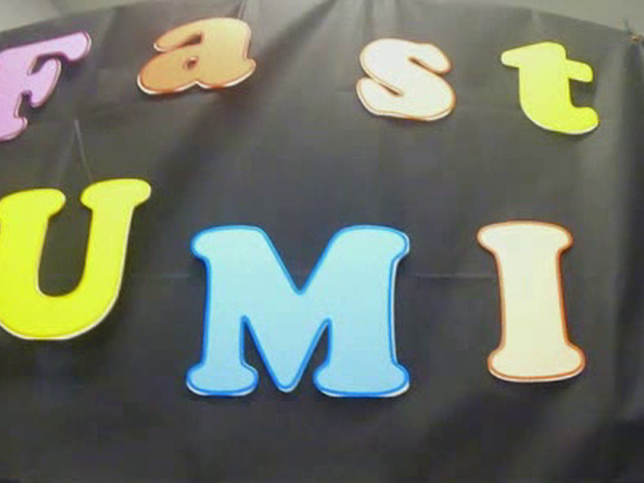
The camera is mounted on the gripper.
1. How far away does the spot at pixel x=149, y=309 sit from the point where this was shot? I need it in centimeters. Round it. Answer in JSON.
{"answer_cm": 76}
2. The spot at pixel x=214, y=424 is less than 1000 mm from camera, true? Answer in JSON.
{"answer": true}
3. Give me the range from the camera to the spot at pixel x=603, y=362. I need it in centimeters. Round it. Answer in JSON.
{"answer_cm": 70}
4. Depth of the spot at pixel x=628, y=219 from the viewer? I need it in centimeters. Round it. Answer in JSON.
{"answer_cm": 81}
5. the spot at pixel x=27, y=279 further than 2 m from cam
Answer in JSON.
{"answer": false}
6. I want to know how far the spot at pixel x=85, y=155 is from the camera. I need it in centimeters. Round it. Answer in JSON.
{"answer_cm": 88}
